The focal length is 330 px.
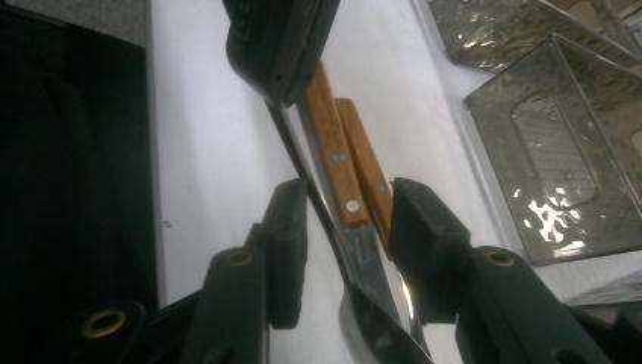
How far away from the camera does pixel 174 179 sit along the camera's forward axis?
139mm

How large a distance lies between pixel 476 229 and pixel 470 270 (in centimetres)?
17.9

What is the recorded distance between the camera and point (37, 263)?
0.131 meters

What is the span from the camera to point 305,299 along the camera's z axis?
148 millimetres

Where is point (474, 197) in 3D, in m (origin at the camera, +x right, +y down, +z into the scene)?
(0.114, 0.012, 0.242)

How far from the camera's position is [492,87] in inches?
10.42

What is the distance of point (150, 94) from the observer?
0.492 feet

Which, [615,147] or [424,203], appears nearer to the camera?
[424,203]

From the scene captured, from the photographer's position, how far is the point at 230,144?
0.159 metres

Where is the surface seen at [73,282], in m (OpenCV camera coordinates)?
(-0.102, 0.042, 0.135)

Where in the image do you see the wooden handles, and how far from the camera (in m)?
(338, 160), 0.173 m

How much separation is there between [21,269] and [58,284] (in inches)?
0.53

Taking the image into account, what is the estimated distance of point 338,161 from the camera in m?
0.172

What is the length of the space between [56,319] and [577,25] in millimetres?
409

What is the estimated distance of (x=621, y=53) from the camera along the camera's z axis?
349 mm

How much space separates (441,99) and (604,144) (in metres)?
0.112

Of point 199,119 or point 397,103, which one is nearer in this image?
point 199,119

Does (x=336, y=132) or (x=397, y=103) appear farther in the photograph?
(x=397, y=103)

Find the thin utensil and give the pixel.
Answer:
(303, 163)
